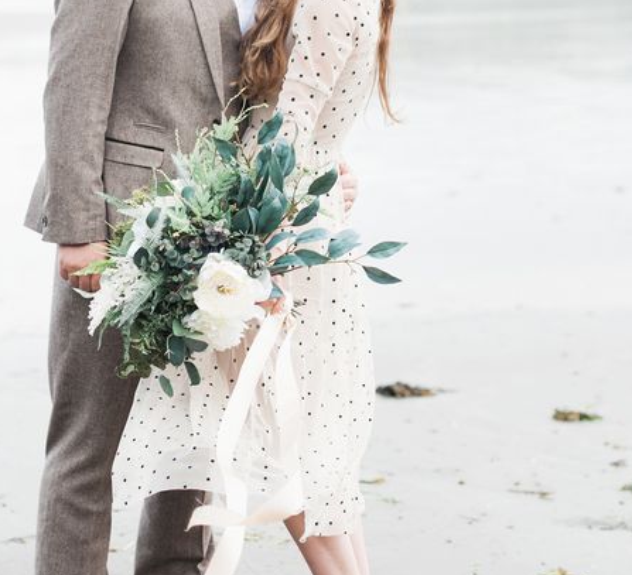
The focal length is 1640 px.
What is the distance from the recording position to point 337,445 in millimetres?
3810

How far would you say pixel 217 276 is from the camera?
10.9ft

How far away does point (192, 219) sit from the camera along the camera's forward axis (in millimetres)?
3407

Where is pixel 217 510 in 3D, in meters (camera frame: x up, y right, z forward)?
(-0.48, -0.21, 3.54)

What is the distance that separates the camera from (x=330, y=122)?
3.79 metres

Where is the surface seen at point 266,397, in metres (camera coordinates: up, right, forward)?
(-0.25, -0.11, 3.73)

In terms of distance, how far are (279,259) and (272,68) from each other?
0.46 m

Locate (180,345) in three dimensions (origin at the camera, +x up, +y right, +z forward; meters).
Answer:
(-0.12, -0.28, 3.43)

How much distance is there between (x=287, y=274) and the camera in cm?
377

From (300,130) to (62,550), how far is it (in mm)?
1114

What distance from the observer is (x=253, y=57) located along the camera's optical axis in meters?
3.69

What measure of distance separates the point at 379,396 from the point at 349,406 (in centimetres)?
231

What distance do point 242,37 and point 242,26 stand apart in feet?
0.15

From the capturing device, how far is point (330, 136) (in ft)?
12.5

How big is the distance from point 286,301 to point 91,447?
59 centimetres

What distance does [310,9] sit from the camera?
3.62 metres

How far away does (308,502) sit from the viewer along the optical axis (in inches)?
148

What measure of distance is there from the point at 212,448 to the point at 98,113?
795 millimetres
